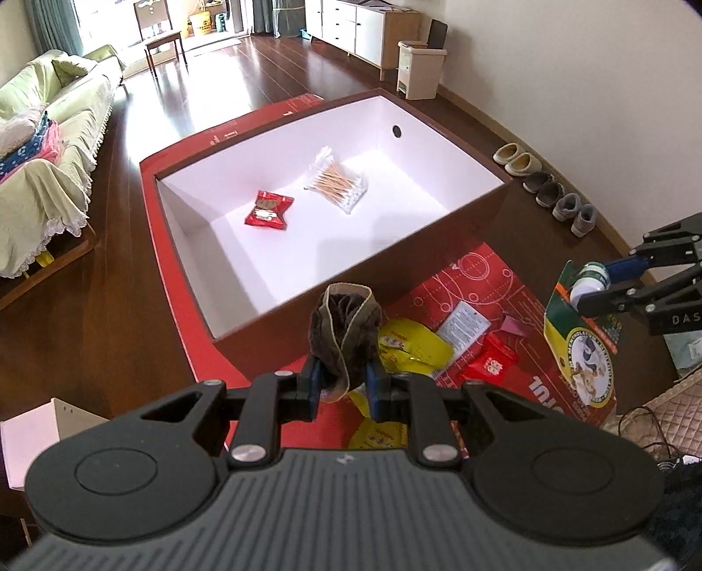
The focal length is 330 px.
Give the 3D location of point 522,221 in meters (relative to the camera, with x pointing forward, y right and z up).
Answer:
(1.380, 0.844, 0.280)

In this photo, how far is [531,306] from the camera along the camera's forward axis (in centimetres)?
36.5

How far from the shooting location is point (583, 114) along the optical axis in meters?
1.169

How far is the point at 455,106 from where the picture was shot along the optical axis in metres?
1.947

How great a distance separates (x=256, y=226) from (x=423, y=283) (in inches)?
9.12

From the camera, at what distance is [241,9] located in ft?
9.290

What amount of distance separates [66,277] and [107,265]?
0.284m

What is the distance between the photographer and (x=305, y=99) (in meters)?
0.624

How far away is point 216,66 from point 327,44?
113.8 cm

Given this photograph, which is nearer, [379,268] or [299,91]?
[379,268]

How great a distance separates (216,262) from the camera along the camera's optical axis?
1.308 feet

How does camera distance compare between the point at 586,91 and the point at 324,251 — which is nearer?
the point at 324,251

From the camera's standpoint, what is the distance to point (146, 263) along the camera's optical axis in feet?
3.951

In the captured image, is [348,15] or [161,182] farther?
[348,15]

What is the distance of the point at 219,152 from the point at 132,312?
1.027 meters

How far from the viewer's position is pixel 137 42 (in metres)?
2.581

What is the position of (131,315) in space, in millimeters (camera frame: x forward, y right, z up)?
(1074, -831, -137)

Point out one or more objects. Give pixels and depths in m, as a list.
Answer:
- red mat (472, 281): 0.387 m
